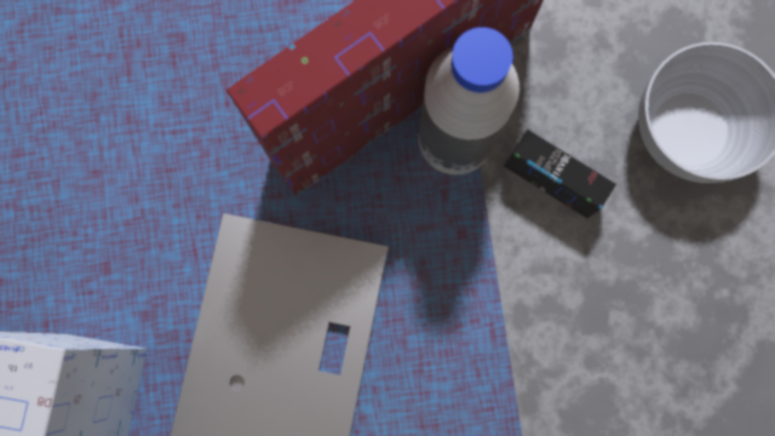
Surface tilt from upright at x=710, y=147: 90°
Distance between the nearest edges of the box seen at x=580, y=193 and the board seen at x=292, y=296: 0.098 meters
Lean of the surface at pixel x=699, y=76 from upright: 36°
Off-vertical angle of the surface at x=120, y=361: 0°
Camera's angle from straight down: 9°
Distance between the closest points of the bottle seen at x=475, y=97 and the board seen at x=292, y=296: 0.064 meters
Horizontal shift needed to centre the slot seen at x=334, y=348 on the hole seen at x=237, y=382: 0.067 meters
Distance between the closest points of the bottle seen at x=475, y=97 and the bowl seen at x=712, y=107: 0.091 meters
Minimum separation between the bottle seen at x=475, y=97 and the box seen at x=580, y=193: 0.012 meters
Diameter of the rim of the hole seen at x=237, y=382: 0.010 meters
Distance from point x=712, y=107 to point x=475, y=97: 0.228 meters
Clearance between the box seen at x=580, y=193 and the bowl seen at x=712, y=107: 0.033 meters
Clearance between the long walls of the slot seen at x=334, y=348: 0.015 meters
